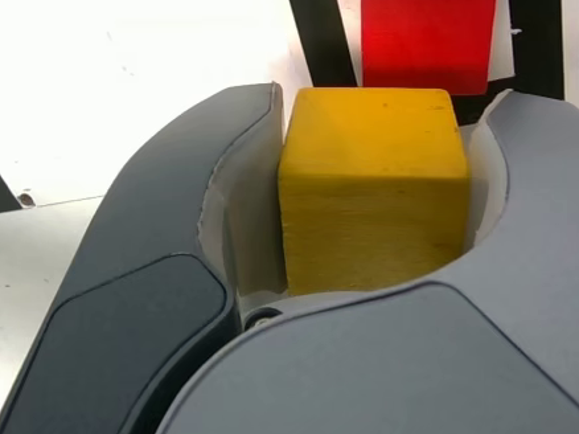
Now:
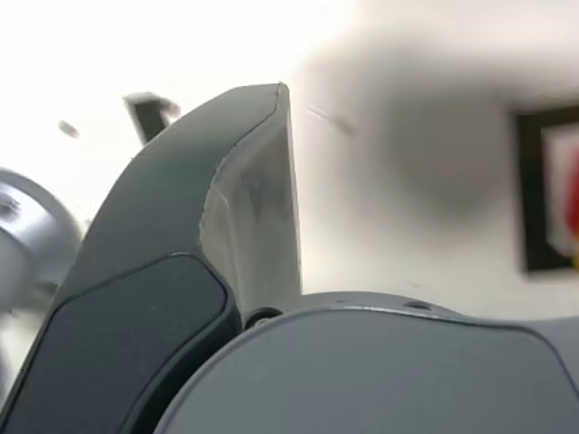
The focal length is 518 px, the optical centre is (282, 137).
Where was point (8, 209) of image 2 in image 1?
out of view
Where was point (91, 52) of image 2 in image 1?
out of view
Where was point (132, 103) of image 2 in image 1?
out of view
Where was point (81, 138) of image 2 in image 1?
out of view
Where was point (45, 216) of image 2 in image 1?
out of view
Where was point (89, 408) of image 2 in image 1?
on the gripper
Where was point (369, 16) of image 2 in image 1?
out of view
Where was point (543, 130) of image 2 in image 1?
out of view
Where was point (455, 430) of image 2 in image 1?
on the gripper
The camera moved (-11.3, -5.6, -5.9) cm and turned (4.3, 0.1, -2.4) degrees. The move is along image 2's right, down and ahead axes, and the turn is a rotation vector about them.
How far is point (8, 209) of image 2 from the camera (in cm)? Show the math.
Same point in image 1: out of view, so can't triangulate
Depth by eye ≈ 30.0 cm
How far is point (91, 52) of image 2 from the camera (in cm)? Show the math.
Same point in image 1: out of view, so can't triangulate
Depth by eye ≈ 26.6 cm
